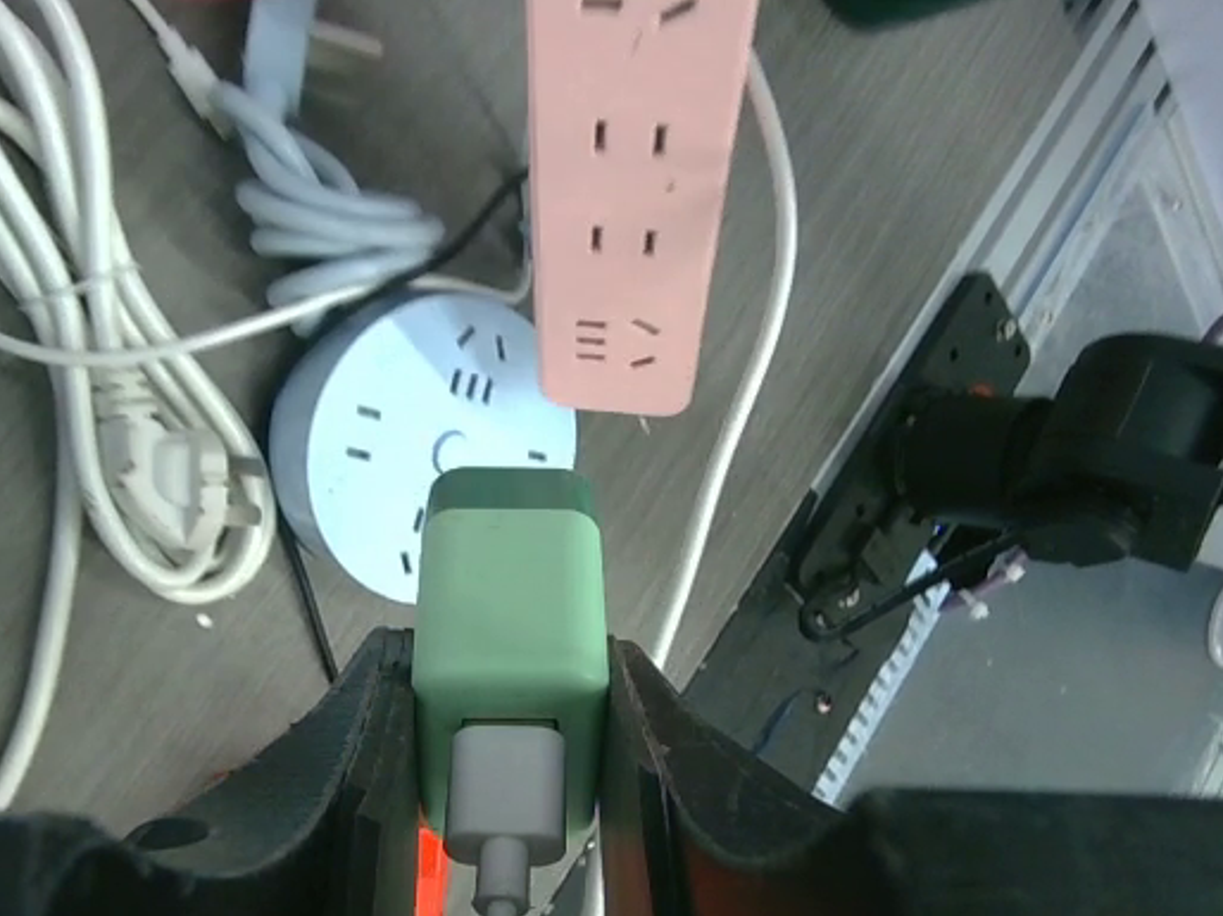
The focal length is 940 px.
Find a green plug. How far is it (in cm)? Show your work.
Pixel: (510, 645)
Endpoints: (415, 650), (607, 650)
Apparent size = 607 - 415 = 192 px
True size ≈ 2.5 cm
Depth = focal length · true size / apparent size = 940 · 2.5 / 192 = 12.2 cm
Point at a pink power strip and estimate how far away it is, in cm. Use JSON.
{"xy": [636, 36], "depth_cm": 17.4}
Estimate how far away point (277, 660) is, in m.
0.311
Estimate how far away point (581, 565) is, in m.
0.128
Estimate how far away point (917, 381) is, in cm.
45.8
